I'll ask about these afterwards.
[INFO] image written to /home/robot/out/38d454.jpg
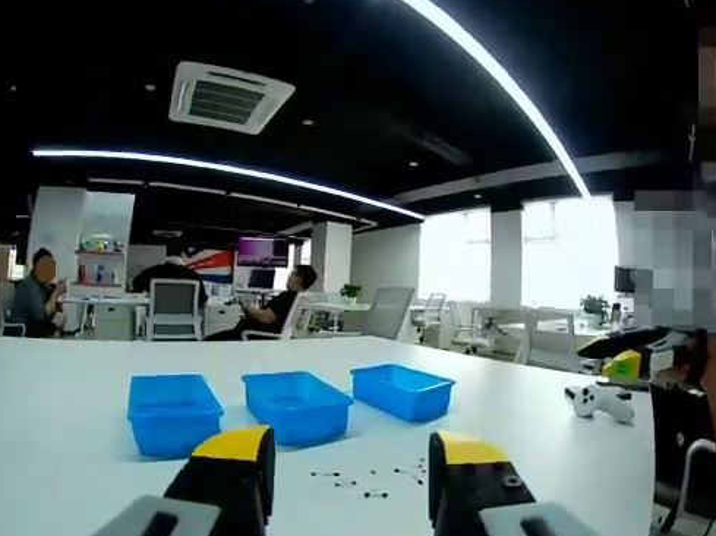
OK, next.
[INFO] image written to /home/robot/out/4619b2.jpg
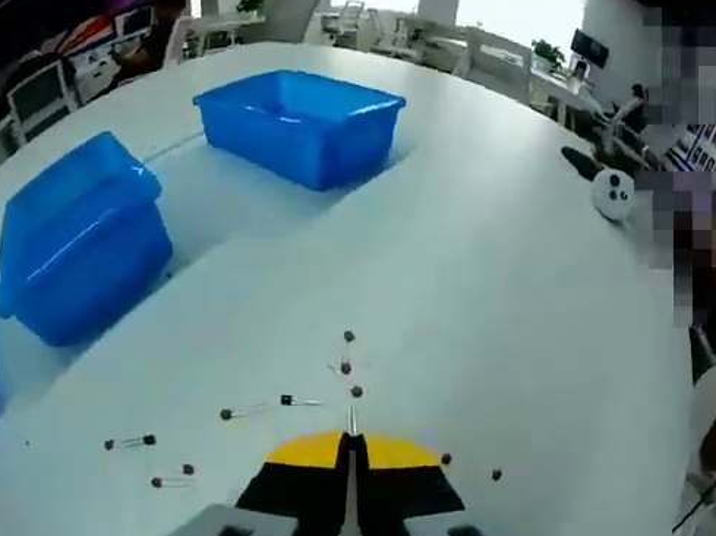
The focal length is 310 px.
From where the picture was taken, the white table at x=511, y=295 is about 0.18 m away.
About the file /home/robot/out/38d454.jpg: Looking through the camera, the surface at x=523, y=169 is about 3.58 m away.
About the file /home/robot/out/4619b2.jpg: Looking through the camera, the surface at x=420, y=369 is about 0.14 m away.
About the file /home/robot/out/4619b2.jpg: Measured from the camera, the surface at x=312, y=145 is 0.20 m away.
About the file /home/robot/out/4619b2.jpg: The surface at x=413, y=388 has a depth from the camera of 0.14 m.
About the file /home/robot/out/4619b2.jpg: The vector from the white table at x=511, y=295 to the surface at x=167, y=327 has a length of 0.21 m.
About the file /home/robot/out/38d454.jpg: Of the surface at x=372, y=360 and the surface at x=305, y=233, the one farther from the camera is the surface at x=305, y=233.
